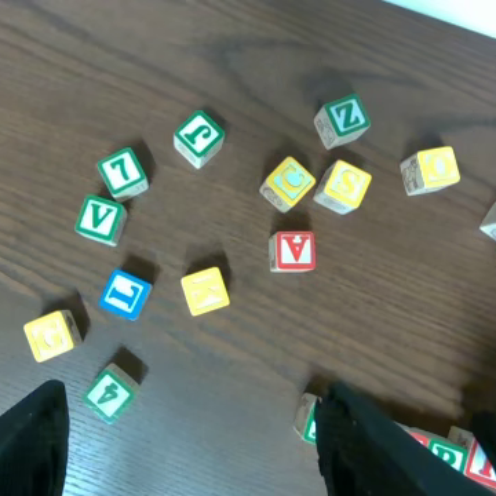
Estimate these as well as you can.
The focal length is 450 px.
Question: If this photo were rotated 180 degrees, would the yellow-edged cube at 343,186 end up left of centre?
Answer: Yes.

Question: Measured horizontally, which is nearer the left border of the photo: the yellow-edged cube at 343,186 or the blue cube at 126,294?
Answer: The blue cube.

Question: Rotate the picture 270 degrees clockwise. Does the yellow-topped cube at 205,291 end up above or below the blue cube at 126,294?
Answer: Above.

